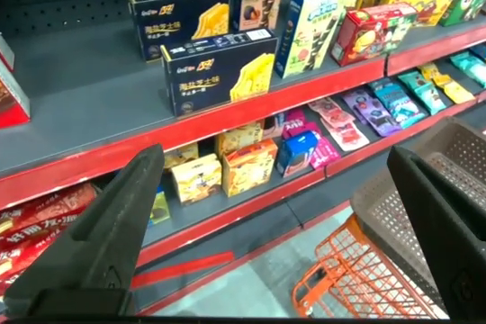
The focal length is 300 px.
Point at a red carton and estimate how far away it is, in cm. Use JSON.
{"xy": [377, 25], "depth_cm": 50.4}
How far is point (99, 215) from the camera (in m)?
0.09
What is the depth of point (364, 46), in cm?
52.9
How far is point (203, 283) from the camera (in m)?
1.06
